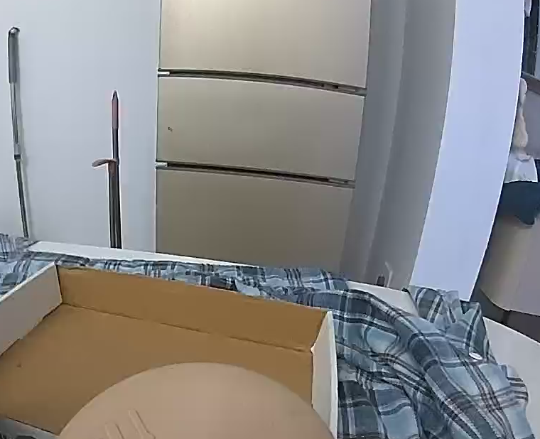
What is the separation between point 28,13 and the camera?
144.0cm

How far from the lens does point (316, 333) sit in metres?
0.341

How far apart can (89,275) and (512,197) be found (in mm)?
1309

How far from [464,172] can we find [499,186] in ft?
0.449

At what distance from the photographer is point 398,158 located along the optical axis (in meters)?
1.577

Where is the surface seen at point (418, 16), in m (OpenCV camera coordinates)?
(0.551, -0.747, 1.392)

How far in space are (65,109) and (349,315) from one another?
5.107ft

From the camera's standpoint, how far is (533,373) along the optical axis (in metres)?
0.377

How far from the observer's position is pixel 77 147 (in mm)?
1617

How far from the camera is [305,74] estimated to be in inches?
42.55

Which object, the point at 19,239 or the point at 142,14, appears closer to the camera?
the point at 19,239

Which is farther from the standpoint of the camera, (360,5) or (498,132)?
(498,132)

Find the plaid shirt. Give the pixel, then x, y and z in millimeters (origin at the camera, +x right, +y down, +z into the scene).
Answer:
[420,392], at (113, 116, 284)

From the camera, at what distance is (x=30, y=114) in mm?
1564

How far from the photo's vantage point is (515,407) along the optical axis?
27.6cm

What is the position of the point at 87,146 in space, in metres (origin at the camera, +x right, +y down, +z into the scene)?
(-0.703, -0.315, 1.618)

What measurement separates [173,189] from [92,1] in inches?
36.55

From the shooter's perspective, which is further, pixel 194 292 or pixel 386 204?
pixel 386 204

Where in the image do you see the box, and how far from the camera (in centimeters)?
[157,349], 31.6 centimeters
